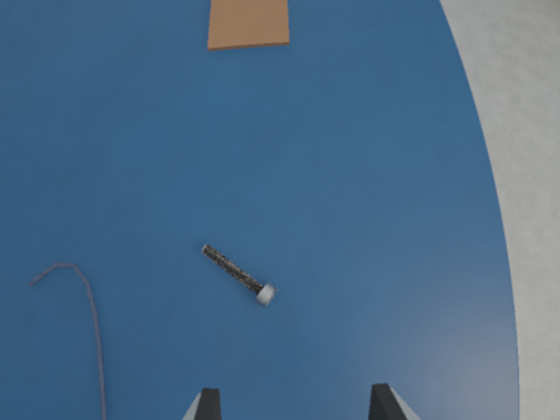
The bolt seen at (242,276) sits 24.9 cm from the camera.
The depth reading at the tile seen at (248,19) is 30.7 cm.
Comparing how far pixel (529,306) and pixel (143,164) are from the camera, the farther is pixel (529,306).
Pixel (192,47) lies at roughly 30.9 cm from the camera.
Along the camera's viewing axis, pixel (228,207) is 27.2 cm out.
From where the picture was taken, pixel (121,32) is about 32.0 cm away.
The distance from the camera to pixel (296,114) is 28.6 cm.
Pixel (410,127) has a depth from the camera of 27.8 cm.
